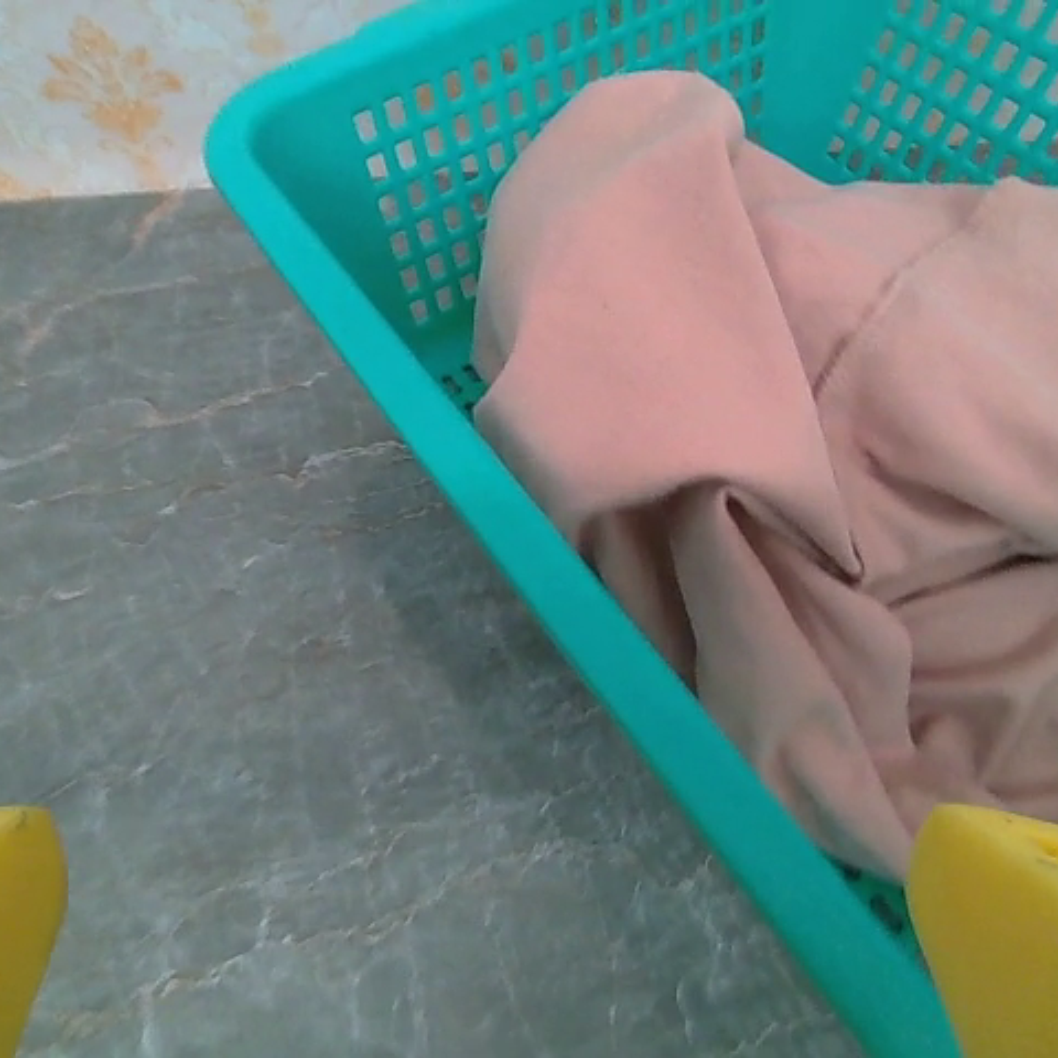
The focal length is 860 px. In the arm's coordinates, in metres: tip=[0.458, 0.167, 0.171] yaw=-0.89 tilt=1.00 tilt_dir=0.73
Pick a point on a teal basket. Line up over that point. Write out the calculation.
Teal basket: pixel (364, 155)
Spot straight below the gripper: (537, 960)
Offset right in the picture: about -0.042 m
Offset up in the picture: about 0.215 m
Picture right, in the arm's axes = (cos(yaw), sin(yaw)) = (cos(-0.89), sin(-0.89)) = (0.629, -0.777)
Picture up, in the arm's axes = (-sin(yaw), cos(yaw)) = (0.777, 0.629)
Move = offset right * picture right + offset up * picture up = -0.042 * (0.629, -0.777) + 0.215 * (0.777, 0.629) = (0.141, 0.168) m
Target = tip + move = (0.458, 0.167) + (0.141, 0.168) = (0.599, 0.335) m
Length of the move = sqrt(0.141^2 + 0.168^2) = 0.219 m
Lined up before the move (within 0.02 m)? 0.219 >= 0.02, so no
